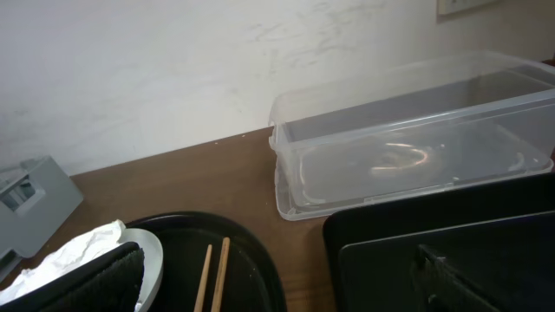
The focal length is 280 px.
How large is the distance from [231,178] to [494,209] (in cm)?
35.6

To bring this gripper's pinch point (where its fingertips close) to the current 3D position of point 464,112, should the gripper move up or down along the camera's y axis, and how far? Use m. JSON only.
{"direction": "up", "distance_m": 0.076}

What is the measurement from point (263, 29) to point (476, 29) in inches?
16.35

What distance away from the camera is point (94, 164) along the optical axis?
0.664 m

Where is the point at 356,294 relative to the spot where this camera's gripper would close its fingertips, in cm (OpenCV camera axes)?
(7.3, 8.8, 15.3)

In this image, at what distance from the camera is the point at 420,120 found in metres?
0.279

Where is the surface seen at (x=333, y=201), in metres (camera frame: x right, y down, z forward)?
(0.074, 0.059, 0.354)

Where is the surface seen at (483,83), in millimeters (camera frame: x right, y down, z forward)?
(323, -111, 432)

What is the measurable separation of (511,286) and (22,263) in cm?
60.1

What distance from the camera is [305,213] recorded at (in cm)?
35.1

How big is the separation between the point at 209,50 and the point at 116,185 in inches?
12.99

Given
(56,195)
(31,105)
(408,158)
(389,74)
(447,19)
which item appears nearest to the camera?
(408,158)

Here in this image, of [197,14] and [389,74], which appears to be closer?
[389,74]

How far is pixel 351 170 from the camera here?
327 mm

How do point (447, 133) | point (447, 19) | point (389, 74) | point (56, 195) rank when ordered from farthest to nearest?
point (447, 19) → point (56, 195) → point (389, 74) → point (447, 133)

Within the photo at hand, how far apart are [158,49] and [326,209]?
445mm

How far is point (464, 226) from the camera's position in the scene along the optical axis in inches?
10.99

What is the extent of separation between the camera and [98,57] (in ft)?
1.798

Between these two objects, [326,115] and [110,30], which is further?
[110,30]

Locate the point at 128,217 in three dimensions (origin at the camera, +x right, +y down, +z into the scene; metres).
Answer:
(-0.238, 0.103, 0.455)

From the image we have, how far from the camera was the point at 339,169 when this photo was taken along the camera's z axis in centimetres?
32.6

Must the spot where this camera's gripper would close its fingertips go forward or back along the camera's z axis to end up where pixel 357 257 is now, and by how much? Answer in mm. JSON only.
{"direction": "forward", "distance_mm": 184}

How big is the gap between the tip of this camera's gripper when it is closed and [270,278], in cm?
19.4

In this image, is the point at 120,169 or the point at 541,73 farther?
the point at 120,169

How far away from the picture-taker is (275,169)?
466 mm

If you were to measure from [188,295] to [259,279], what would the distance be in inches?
3.09

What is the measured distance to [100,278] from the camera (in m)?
0.072
